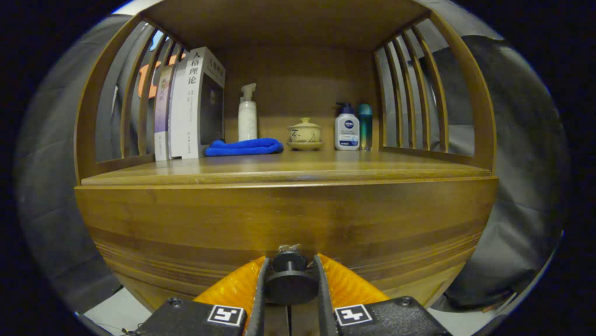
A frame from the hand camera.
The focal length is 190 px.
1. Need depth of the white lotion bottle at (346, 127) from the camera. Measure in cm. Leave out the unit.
44.4
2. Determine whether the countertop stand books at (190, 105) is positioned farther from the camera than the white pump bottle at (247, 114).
No.
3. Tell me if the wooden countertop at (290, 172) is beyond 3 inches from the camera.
Yes.
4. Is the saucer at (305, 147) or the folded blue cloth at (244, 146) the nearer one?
folded blue cloth
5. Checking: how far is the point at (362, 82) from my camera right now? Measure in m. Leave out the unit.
0.461
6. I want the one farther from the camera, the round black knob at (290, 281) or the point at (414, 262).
point at (414, 262)
